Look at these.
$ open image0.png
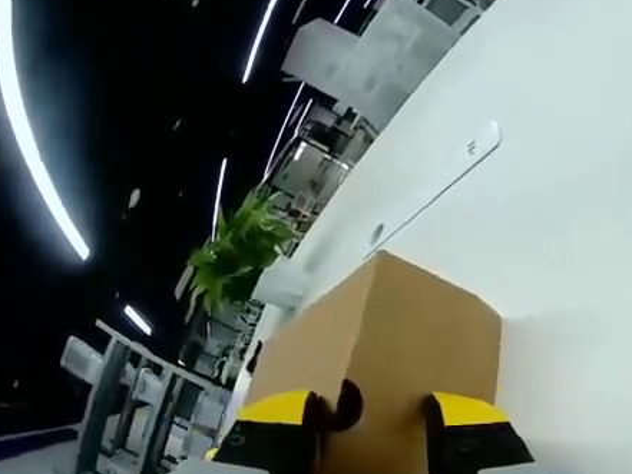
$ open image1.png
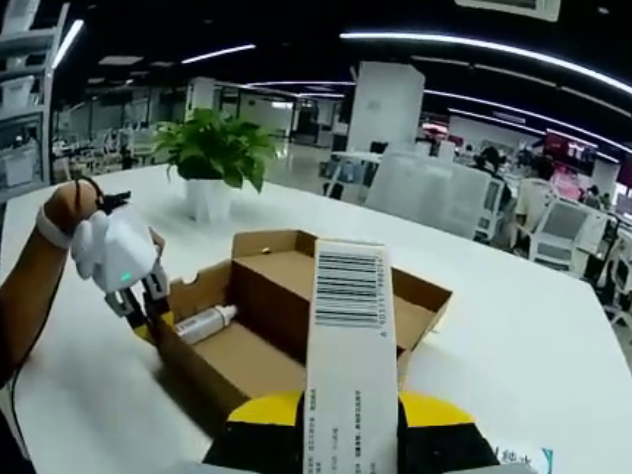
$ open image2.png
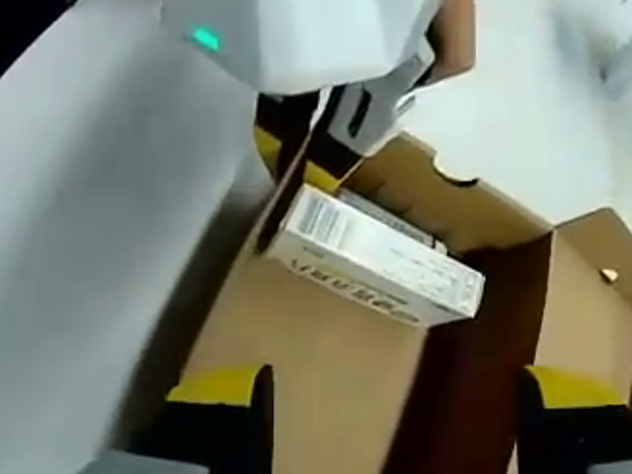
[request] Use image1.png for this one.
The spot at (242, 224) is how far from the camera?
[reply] Looks like 87.3 cm.
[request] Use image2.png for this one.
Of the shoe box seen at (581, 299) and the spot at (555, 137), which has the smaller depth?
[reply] The shoe box seen at (581, 299) is in front.
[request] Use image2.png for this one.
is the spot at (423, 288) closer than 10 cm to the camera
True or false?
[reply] false
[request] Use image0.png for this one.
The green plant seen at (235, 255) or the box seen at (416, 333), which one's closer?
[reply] Should be the box.
